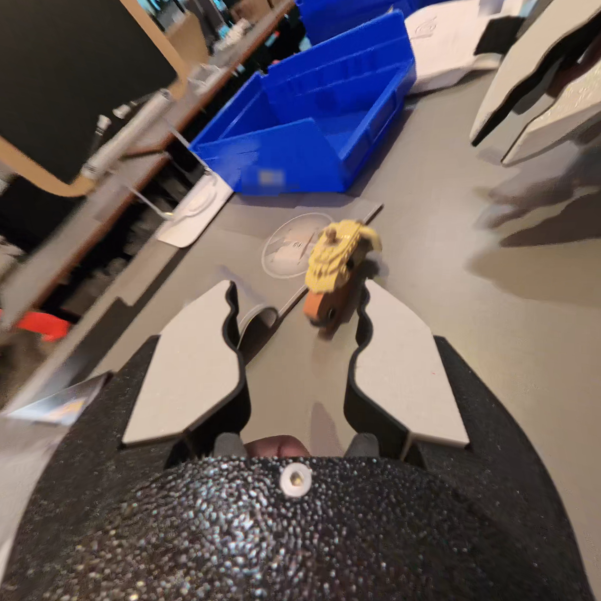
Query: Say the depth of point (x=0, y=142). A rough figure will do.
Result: 40 cm.
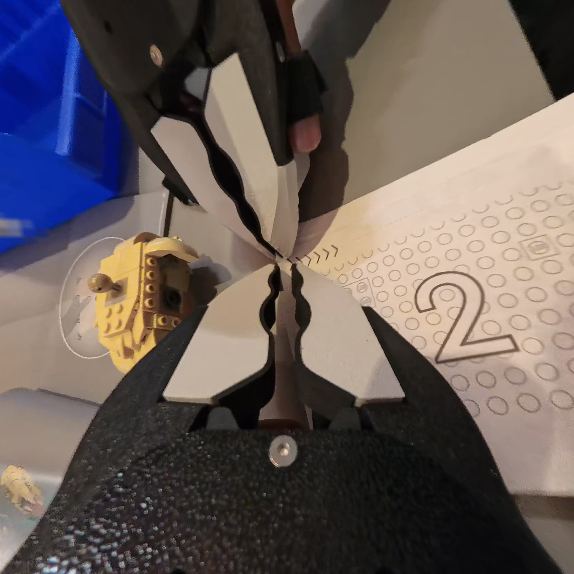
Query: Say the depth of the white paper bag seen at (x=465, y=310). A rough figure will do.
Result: 12 cm.
